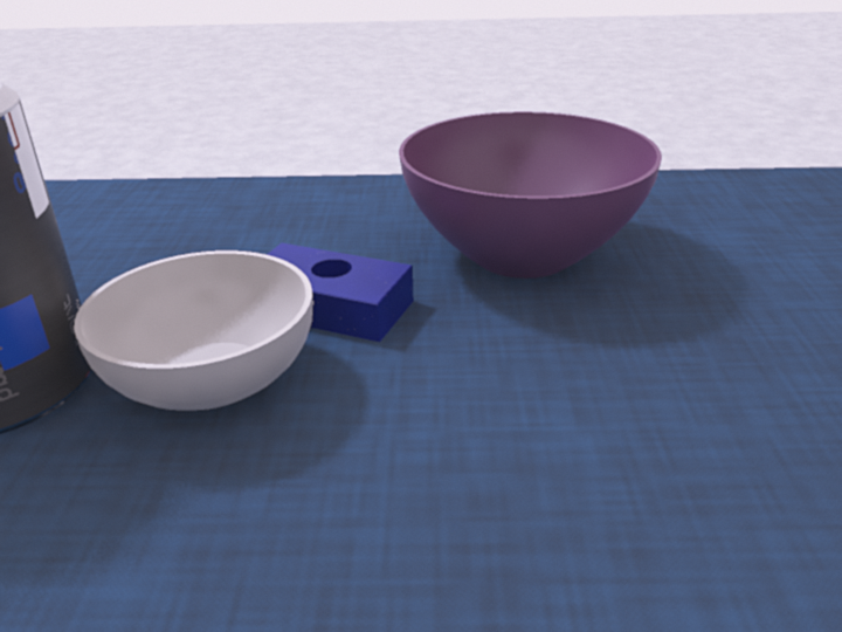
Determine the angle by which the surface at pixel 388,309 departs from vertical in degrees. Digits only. 0
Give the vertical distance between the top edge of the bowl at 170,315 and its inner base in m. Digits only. 0.031
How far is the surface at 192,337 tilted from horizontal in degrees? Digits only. 36
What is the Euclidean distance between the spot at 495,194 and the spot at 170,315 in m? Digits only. 0.140
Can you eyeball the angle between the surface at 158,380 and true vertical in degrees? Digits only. 6
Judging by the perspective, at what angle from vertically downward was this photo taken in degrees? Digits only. 59
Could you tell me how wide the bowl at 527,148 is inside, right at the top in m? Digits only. 0.115
